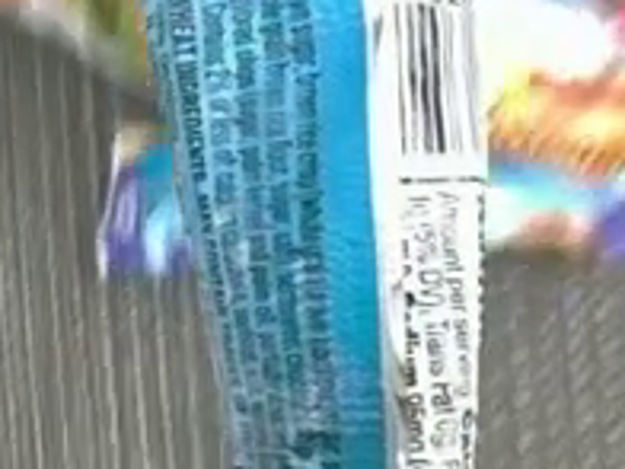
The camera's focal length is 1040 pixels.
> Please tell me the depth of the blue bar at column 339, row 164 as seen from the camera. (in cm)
8.8 centimeters
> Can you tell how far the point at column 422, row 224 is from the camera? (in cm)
8.9 centimeters
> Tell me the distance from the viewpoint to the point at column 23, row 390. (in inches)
10.8 inches
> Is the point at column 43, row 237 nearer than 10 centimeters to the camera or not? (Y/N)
N
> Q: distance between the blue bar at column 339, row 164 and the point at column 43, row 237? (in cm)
20.5 centimeters
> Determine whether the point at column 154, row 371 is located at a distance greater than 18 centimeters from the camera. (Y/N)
Y
